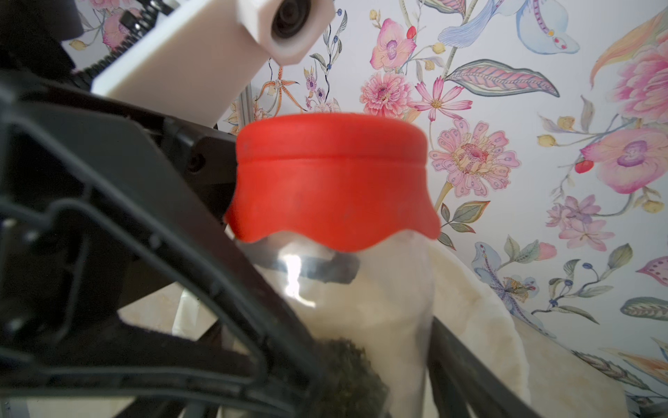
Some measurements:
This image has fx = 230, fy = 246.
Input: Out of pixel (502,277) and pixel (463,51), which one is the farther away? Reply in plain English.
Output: Pixel (502,277) is more distant.
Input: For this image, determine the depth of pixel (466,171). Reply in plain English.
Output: Pixel (466,171) sits about 19.1 inches away.
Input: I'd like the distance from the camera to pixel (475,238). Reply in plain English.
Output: The camera is 20.9 inches from pixel (475,238).
